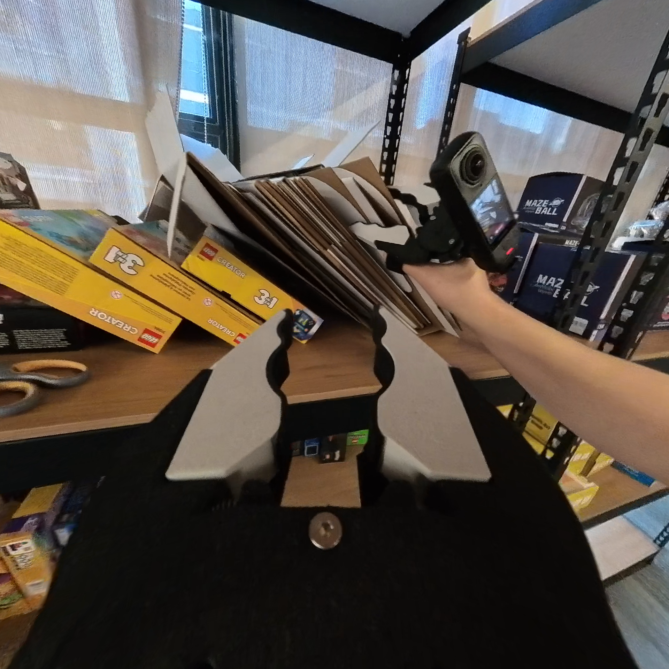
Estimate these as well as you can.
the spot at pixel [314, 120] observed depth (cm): 76
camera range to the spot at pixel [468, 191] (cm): 22
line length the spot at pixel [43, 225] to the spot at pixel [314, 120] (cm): 69
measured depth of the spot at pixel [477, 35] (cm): 69
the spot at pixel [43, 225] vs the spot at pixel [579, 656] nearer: spot at pixel [579, 656]
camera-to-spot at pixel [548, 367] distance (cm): 29
